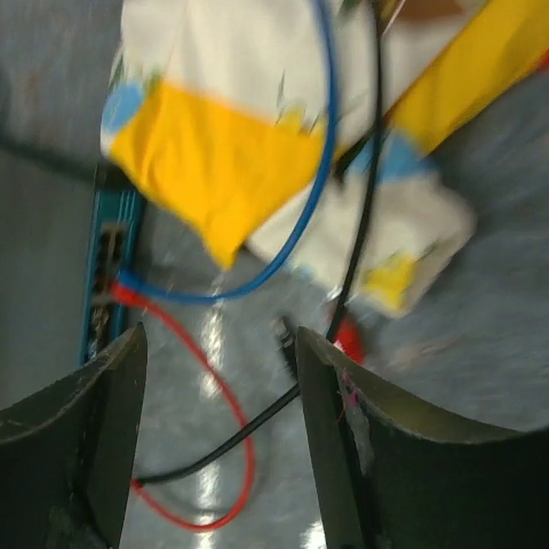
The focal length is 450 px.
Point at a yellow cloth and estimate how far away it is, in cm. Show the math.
Location: (506, 40)
Edge pixels: (458, 36), (511, 85)
Apparent span = √((511 − 458)² + (85 − 36)²) = 72 px
Actual span ≈ 3.4 cm
Distance = focal length × actual span / apparent span = 450 × 3.4 / 72 = 21.2 cm
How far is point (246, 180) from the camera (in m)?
0.265
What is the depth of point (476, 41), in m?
0.200
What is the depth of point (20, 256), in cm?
43.8
